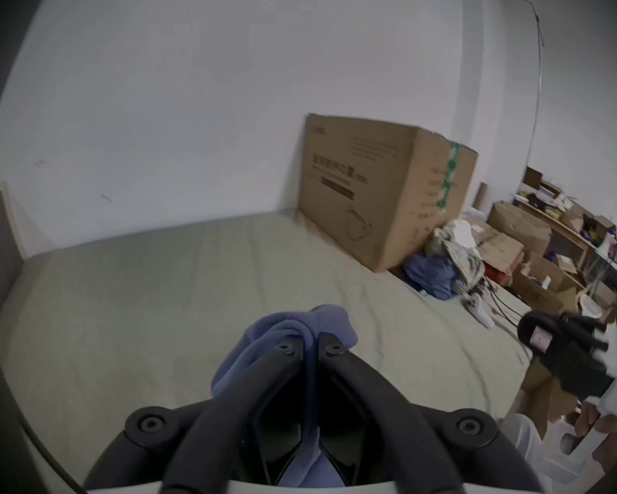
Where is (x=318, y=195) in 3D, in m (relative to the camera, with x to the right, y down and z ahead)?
(0.046, -0.231, 0.988)

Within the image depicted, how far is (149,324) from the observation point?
0.439 metres

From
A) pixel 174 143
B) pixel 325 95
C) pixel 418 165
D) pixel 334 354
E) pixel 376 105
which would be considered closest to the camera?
pixel 334 354

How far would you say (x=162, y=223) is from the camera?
2.811ft

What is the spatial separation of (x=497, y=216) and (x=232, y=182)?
1673mm

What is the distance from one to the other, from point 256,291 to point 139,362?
1.183 ft

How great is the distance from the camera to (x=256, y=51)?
0.670m

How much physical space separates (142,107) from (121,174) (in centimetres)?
27.9

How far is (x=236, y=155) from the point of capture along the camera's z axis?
89.1 centimetres

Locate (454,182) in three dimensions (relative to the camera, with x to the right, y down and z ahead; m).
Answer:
(0.573, -0.247, 0.729)

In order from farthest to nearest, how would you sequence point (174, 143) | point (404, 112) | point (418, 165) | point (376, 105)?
1. point (404, 112)
2. point (376, 105)
3. point (174, 143)
4. point (418, 165)

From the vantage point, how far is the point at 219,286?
59.9 cm

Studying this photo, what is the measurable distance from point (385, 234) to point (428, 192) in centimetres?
20.9

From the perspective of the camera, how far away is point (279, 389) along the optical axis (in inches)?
2.75

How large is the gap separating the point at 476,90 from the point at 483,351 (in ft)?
6.851

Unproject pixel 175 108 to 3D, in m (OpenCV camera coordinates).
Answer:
(-0.523, -0.532, 0.653)

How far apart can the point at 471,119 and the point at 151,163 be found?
7.648 feet

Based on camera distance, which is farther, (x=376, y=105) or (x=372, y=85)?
(x=376, y=105)

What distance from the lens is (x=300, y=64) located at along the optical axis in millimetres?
783

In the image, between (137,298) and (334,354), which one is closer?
(334,354)

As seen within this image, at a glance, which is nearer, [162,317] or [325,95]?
[162,317]

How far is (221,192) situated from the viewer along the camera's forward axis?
0.943m

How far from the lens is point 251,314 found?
533 millimetres
